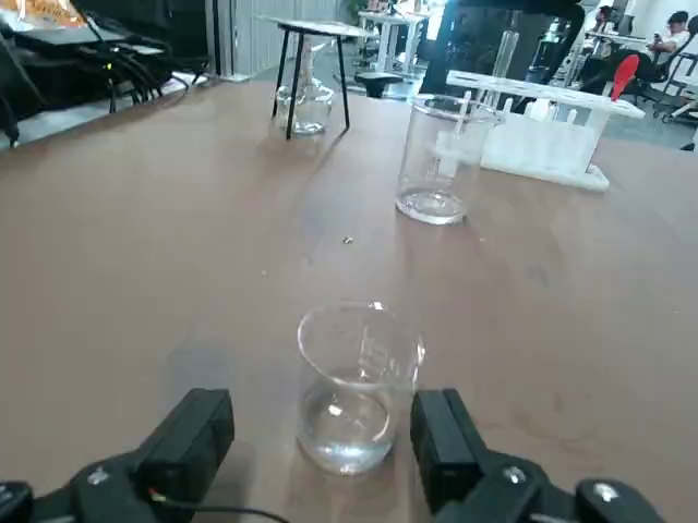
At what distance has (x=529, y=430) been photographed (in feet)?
0.69

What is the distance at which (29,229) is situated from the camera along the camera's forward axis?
0.31 meters

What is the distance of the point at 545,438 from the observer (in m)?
0.21

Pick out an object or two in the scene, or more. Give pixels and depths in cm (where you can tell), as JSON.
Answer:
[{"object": "small beaker", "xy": [357, 388]}, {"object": "brown worktop", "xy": [164, 252], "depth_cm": 30.1}]

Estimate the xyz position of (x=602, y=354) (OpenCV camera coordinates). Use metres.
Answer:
(0.158, 0.056, 0.264)

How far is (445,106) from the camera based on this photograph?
386mm

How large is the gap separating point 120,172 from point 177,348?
258 millimetres

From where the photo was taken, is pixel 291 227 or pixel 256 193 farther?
pixel 256 193

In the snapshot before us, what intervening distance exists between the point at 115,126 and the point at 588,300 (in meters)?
0.54

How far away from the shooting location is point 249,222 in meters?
0.35

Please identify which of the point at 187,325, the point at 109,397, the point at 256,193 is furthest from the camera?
the point at 256,193

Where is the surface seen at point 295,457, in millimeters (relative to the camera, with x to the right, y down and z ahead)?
(-25, 83, 183)

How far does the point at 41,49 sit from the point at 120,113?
0.14 m

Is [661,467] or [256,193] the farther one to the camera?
[256,193]

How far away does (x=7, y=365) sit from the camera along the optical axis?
0.20m

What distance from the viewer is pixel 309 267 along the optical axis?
1.005 ft

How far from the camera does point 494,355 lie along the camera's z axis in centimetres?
25.1

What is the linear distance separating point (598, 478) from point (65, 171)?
0.47 metres
